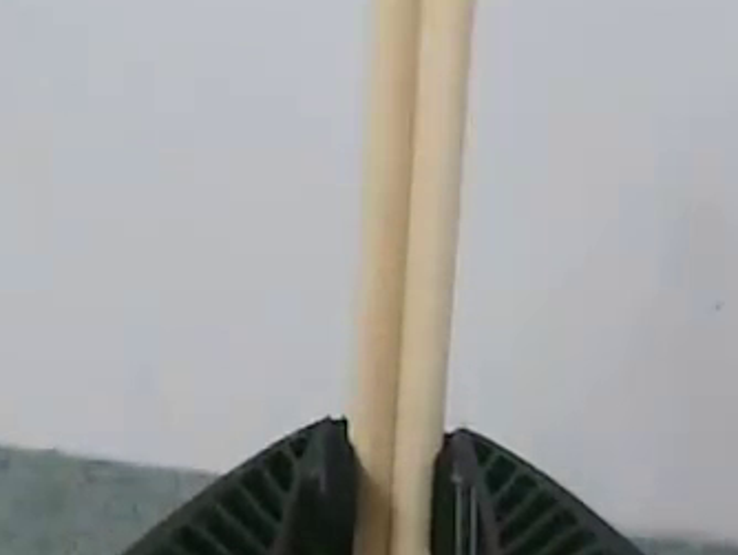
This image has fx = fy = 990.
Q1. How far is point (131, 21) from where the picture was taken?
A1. about 379 millimetres

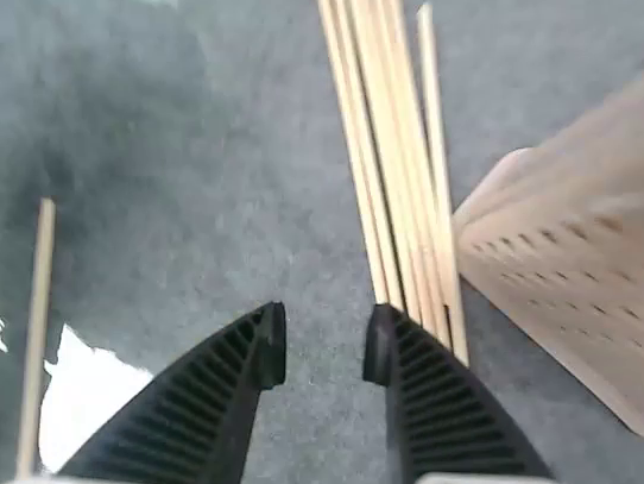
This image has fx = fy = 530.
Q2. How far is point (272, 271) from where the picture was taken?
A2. about 253 millimetres

